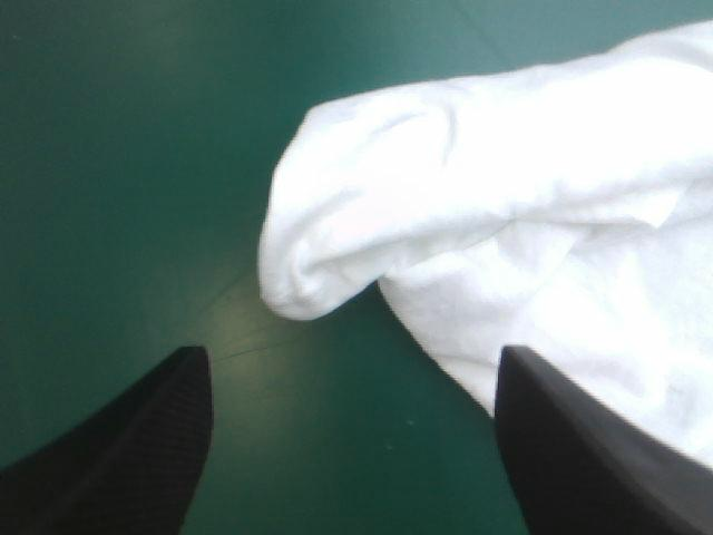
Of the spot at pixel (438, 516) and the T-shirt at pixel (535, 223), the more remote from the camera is the spot at pixel (438, 516).
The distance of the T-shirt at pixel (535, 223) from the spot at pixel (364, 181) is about 0.060 m.
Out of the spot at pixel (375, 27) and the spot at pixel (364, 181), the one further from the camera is the spot at pixel (375, 27).
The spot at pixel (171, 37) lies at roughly 0.225 m from the camera.
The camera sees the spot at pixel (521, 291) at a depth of 0.186 m.
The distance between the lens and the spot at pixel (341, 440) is 0.221 m.
